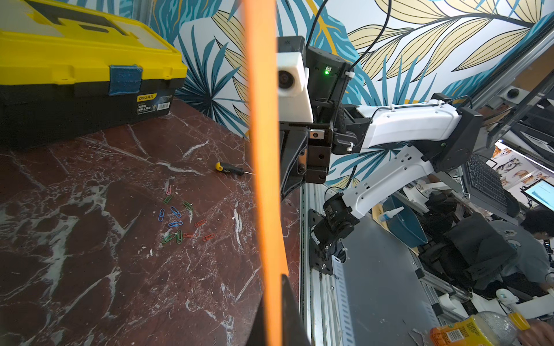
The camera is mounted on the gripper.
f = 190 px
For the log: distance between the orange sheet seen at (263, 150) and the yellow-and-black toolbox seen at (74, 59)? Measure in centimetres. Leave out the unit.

44.8

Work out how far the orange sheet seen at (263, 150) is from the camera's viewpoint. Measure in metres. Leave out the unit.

0.054

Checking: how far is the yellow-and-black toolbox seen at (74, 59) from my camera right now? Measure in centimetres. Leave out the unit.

31.5

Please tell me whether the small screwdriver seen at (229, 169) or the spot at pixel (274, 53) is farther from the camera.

small screwdriver seen at (229, 169)

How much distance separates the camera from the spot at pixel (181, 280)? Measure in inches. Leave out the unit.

13.1

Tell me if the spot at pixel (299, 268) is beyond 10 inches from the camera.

Yes

